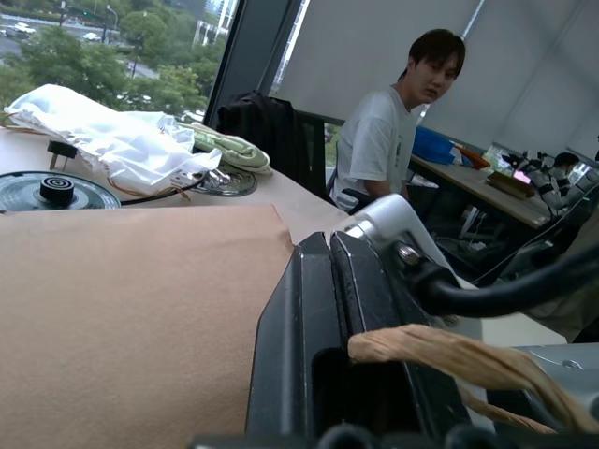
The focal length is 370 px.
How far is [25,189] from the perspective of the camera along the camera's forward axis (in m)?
0.33

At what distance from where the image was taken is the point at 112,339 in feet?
0.31

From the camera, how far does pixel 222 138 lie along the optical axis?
666mm

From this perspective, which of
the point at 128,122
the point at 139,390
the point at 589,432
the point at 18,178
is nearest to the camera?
the point at 589,432

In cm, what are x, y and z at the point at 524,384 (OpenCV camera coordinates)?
(4.2, 3.0, 6.8)

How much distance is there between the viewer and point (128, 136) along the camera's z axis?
0.47 m

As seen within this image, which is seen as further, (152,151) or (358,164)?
(358,164)

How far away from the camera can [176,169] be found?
470 millimetres

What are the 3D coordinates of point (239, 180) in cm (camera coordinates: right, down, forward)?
(-10.1, -8.0, 63.3)

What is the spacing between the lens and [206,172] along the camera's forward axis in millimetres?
564

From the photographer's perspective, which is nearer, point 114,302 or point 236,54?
point 114,302

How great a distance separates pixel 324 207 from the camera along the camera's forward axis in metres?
0.70

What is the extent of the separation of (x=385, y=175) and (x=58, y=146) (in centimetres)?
88.4

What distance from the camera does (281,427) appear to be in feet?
0.20

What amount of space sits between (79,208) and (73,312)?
282mm

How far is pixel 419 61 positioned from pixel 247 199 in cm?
78.7

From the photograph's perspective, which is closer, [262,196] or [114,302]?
[114,302]

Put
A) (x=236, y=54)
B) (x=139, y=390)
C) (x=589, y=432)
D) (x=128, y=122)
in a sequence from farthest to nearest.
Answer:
(x=236, y=54)
(x=128, y=122)
(x=139, y=390)
(x=589, y=432)

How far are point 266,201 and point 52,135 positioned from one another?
0.31m

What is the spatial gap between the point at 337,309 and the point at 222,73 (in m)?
1.13

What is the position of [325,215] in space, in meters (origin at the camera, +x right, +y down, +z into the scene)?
(0.049, -0.020, 0.671)

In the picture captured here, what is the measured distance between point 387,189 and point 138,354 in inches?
43.03

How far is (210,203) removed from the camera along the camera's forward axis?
20.19 inches
